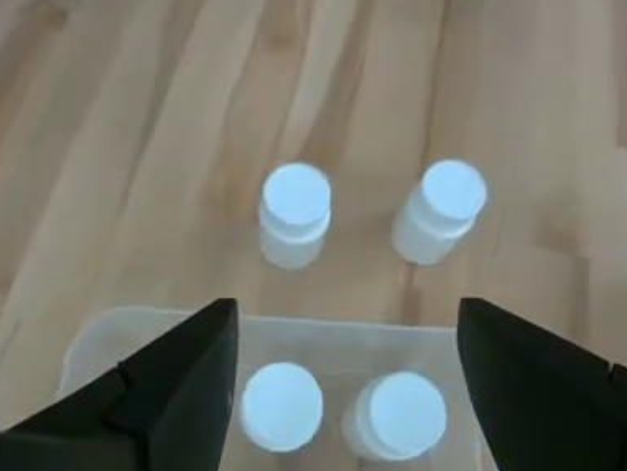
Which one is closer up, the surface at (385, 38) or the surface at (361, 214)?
surface at (361, 214)
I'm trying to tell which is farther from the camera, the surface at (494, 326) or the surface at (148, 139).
surface at (148, 139)
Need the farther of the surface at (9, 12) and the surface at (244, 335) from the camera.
surface at (9, 12)
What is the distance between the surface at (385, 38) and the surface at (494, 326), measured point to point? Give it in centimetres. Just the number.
36.4
